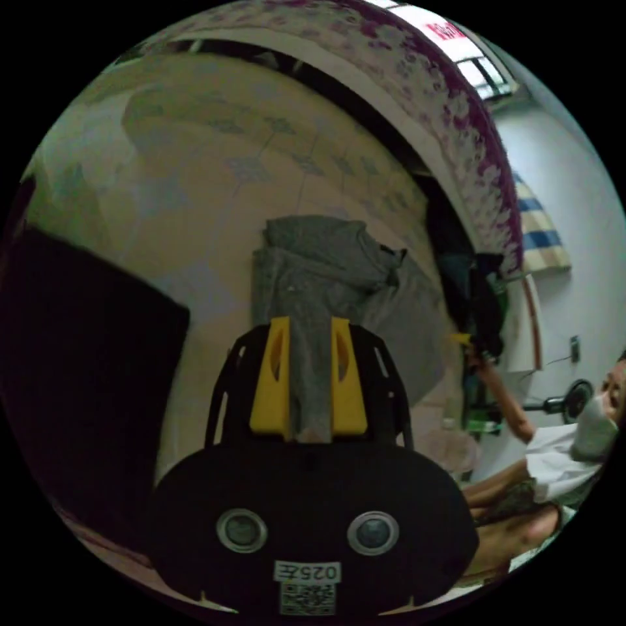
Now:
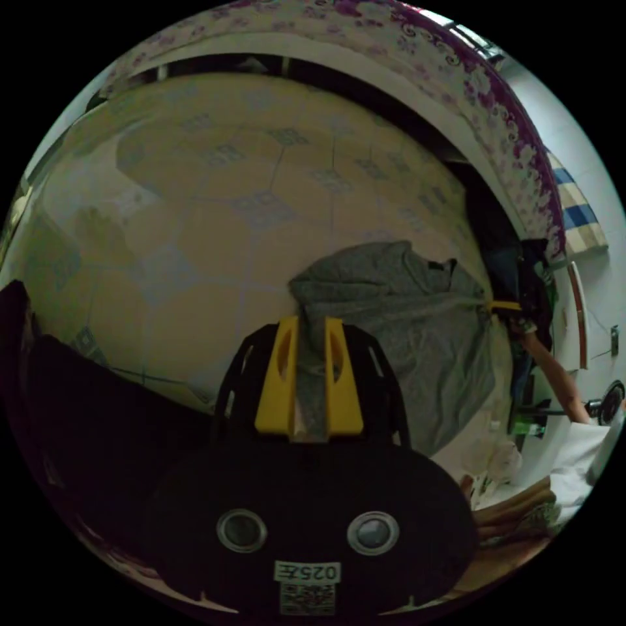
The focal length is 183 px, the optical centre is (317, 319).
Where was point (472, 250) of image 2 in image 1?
[422, 248]
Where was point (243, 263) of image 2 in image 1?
[237, 209]
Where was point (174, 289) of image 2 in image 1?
[183, 215]
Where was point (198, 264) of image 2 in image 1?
[204, 203]
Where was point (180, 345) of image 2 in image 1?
[180, 254]
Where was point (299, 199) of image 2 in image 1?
[283, 177]
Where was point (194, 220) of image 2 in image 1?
[205, 173]
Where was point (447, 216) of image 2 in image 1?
[404, 216]
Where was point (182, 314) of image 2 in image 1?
[187, 233]
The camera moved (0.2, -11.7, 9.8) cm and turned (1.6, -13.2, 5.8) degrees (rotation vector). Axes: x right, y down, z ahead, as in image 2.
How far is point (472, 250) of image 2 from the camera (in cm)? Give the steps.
Match in image 1: (422, 248)
Lens distortion: too large to triangulate
Estimated depth: about 65.4 cm
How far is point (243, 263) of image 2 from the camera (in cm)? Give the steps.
Match in image 1: (237, 209)
Lens distortion: too large to triangulate
Estimated depth: about 25.2 cm
